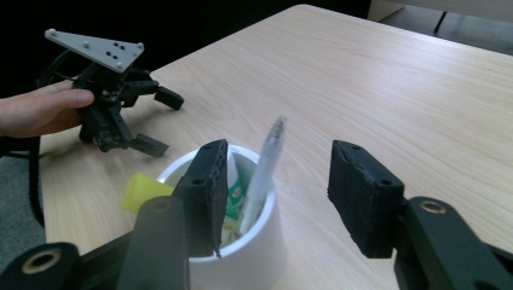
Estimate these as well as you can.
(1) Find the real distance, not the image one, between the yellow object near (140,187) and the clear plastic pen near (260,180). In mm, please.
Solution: 70 millimeters
